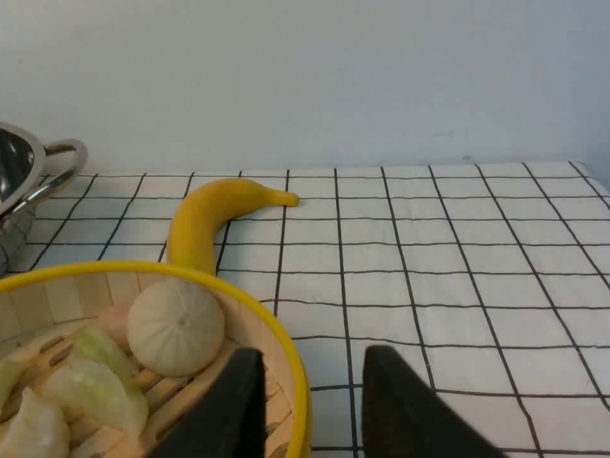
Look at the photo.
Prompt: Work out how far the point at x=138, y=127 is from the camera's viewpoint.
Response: 56.6cm

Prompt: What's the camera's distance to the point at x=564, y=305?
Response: 39.8cm

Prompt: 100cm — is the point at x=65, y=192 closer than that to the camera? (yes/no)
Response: yes

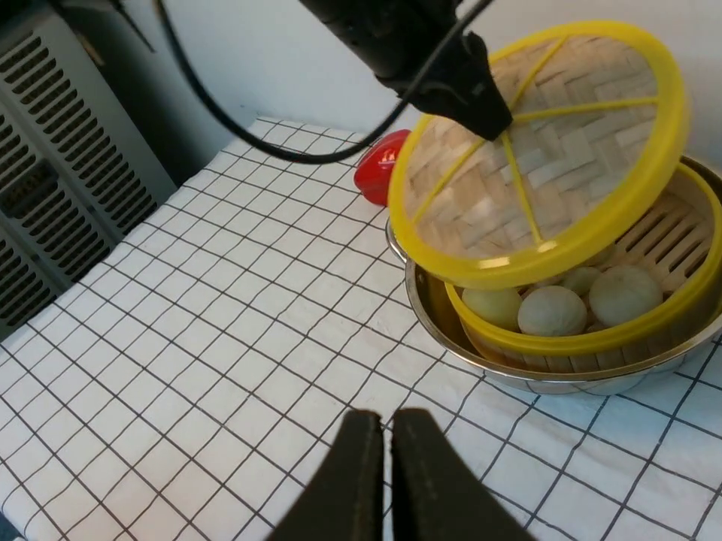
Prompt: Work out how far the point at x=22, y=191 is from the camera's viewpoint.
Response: 104.2cm

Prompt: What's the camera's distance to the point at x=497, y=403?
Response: 56.1cm

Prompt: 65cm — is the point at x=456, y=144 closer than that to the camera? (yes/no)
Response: yes

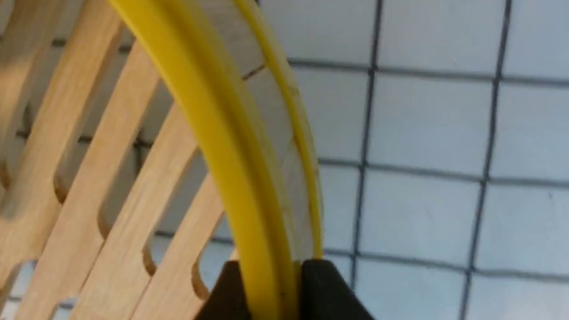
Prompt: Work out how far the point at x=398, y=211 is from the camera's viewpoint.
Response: 24.4cm

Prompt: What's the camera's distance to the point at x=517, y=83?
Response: 22.7cm

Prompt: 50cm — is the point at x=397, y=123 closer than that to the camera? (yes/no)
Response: yes

